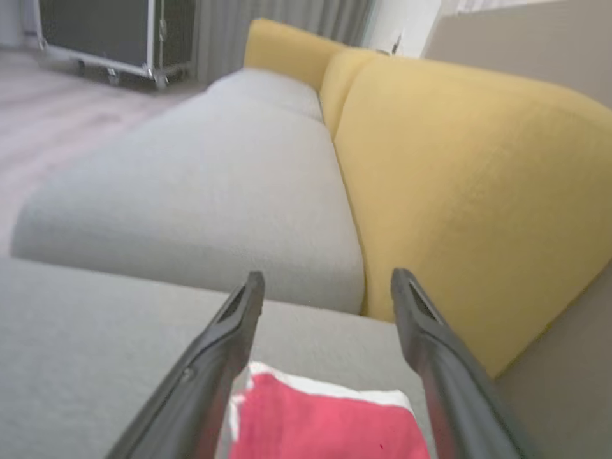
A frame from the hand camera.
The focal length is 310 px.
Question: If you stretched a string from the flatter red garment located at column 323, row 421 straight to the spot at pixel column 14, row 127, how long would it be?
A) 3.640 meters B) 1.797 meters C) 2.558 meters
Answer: B

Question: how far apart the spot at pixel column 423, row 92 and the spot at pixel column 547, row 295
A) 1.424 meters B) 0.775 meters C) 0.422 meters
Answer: C

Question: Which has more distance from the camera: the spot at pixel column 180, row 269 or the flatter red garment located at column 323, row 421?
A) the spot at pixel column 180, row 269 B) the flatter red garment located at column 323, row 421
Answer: A

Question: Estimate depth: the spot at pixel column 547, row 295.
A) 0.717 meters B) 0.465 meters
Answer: B

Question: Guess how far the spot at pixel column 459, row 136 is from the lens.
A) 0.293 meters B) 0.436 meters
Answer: B

